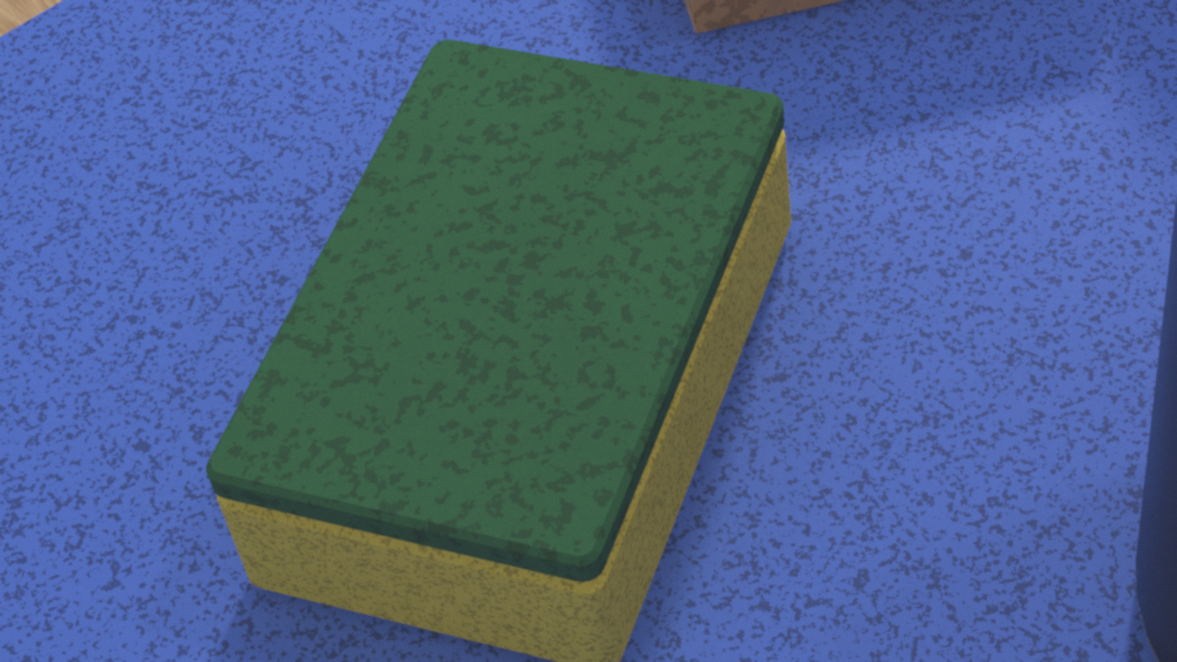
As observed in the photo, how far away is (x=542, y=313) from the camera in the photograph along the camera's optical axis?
0.359 m

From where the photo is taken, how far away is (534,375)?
352 millimetres

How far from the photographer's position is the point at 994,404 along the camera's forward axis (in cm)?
37.8

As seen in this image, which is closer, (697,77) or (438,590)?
(438,590)

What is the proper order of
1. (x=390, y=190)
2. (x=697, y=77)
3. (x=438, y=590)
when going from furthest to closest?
(x=697, y=77) → (x=390, y=190) → (x=438, y=590)

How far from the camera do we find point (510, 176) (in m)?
0.378

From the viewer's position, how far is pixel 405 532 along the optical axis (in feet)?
1.115

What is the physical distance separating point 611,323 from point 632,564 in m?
0.036

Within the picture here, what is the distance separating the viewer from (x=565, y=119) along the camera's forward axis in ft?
1.262

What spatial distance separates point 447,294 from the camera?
364 millimetres

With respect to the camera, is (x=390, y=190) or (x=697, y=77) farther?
(x=697, y=77)

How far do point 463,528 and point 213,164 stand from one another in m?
0.122

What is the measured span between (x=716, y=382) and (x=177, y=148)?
119 millimetres

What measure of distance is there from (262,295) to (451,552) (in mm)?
85

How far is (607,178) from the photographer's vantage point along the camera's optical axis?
1.232ft

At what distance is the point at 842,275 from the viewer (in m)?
0.398

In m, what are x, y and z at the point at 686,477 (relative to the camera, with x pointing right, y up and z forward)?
(0.015, -0.023, 0.369)

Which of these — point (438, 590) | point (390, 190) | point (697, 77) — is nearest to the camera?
point (438, 590)

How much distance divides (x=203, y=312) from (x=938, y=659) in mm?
140

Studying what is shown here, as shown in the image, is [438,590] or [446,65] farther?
[446,65]

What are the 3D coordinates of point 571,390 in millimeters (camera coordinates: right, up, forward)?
(-2, -9, 349)

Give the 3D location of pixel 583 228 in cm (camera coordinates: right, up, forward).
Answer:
(-0.1, 1.6, 36.9)

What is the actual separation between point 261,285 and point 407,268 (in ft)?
0.168
